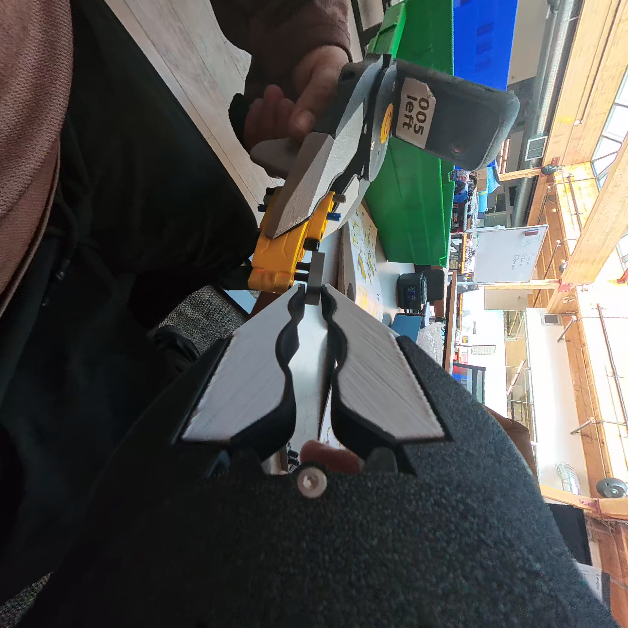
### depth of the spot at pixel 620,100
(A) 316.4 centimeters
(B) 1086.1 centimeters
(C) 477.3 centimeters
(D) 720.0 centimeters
C

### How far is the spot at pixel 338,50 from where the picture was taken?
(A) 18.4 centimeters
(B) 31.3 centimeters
A

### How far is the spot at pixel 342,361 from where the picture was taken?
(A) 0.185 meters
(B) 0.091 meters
B

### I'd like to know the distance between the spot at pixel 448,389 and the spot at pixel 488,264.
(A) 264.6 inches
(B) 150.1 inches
B

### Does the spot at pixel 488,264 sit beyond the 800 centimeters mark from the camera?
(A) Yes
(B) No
B

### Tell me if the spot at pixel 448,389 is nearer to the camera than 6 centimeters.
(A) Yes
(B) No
B

